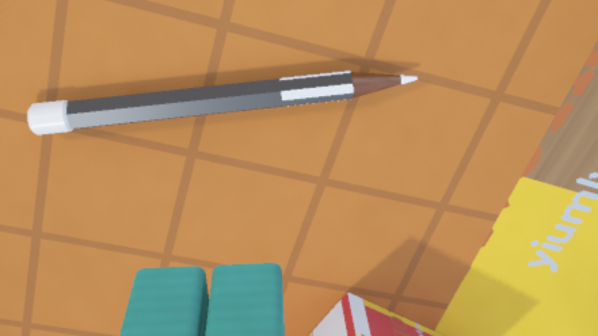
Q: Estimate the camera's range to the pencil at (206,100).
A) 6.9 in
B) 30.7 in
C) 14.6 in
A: A
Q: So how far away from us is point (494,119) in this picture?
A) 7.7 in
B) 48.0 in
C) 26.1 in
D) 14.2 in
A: A
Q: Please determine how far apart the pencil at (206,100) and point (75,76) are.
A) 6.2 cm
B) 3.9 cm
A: B
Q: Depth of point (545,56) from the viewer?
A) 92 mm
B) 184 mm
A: B
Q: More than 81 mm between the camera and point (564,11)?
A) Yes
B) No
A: A
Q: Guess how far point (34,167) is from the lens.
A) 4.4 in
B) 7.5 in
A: B
